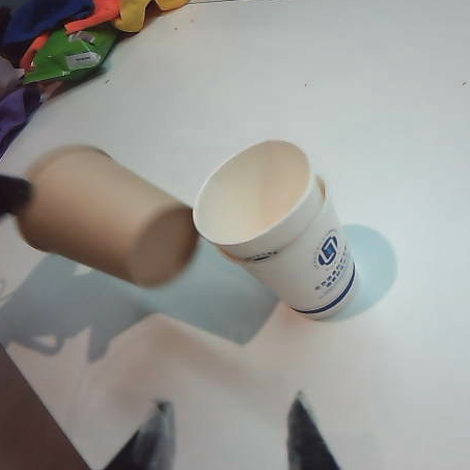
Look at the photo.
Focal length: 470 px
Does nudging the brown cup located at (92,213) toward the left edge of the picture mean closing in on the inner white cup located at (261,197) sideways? no
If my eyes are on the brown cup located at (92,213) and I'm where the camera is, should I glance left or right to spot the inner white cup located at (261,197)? right
